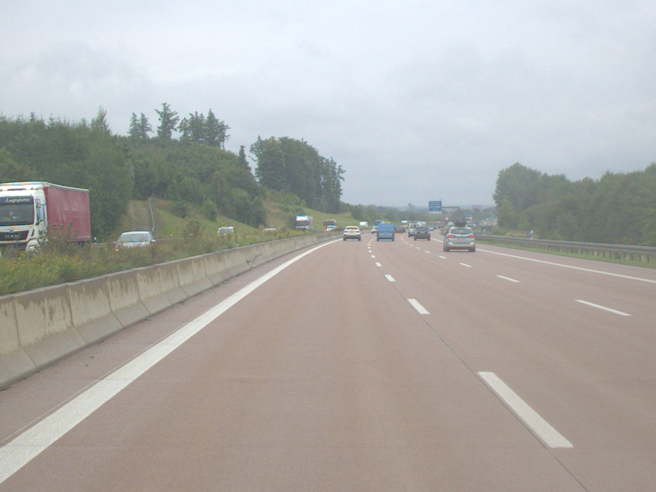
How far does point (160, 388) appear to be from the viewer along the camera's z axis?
15.7m

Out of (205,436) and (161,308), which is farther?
(161,308)

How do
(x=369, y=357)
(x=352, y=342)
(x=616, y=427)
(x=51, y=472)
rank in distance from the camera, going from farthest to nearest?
(x=352, y=342) → (x=369, y=357) → (x=616, y=427) → (x=51, y=472)

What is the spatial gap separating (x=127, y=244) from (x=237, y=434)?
54.8 feet

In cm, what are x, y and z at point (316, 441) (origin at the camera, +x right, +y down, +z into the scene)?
(-8, 136, 1194)

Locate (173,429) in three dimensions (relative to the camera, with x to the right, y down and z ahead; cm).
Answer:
(-115, 136, 1268)

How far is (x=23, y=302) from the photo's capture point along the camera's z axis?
17.1 meters

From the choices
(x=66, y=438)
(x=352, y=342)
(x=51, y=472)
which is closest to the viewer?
(x=51, y=472)

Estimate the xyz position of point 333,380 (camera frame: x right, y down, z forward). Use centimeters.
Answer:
(5, 131, 1673)

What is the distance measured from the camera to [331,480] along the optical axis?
10.1 metres

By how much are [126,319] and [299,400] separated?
920 cm

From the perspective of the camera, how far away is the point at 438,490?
9745 millimetres

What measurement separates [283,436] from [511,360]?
710cm

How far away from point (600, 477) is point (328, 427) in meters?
3.13

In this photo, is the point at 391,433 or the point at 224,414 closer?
the point at 391,433

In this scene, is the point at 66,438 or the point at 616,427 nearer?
the point at 66,438

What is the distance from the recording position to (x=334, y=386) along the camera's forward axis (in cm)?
1615

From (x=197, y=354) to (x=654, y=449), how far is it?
28.5ft

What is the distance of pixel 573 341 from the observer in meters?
22.3

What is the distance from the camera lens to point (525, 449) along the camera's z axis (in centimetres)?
1168

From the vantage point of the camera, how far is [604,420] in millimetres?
13458

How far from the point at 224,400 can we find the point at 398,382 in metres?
2.29

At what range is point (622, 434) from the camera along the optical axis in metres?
12.5
